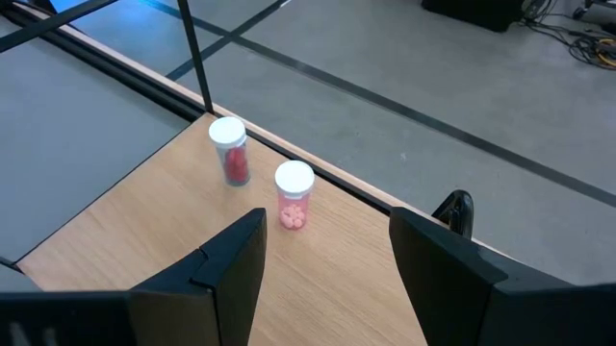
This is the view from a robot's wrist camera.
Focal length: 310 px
Measured from the camera, is the spot at pixel (521, 173) farther than the spot at pixel (90, 133)? Write 1 for yes and 0 for no. Answer: 1
Tell me the distance between the spot at pixel (166, 152) and the spot at pixel (310, 328). Report lengths in centimetres. Answer: 19.8
Say the depth of the spot at pixel (166, 152). Report lengths in centimetres. Answer: 29.0
